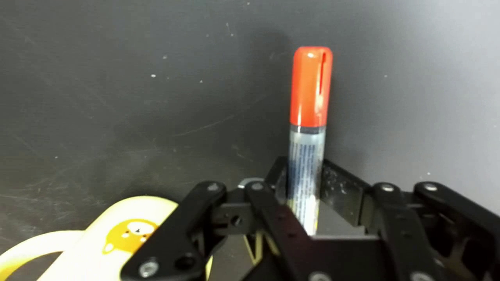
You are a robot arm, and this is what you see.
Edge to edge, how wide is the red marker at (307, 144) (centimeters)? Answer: 1.8 centimetres
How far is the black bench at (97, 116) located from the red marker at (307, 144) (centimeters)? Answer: 13.2 centimetres
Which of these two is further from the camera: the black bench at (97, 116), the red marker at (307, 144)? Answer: the black bench
